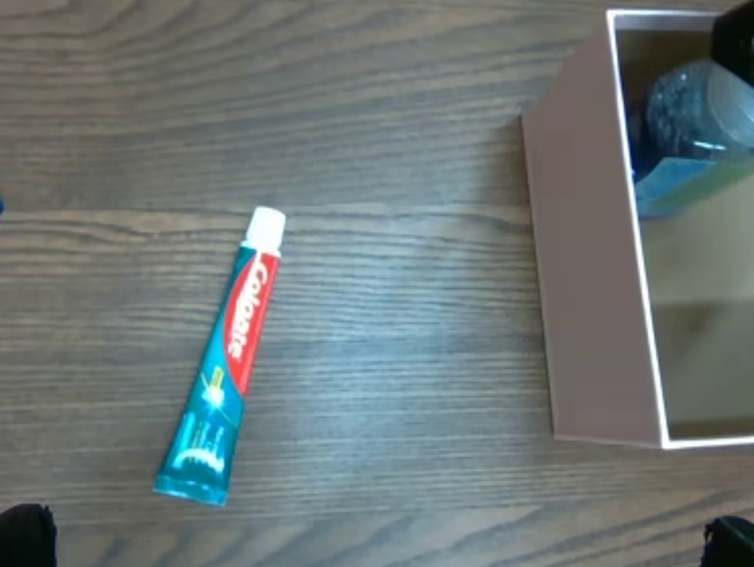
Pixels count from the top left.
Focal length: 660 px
Along the horizontal axis, does the bottle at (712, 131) sit right of the gripper? (Y/N)
Answer:
Y
Which vertical direction in the image is the bottle from the toothpaste tube? Answer up or down.
Answer:
Up
Horizontally, relative to the bottle, is the toothpaste tube left or right in the picture?
Answer:
Left
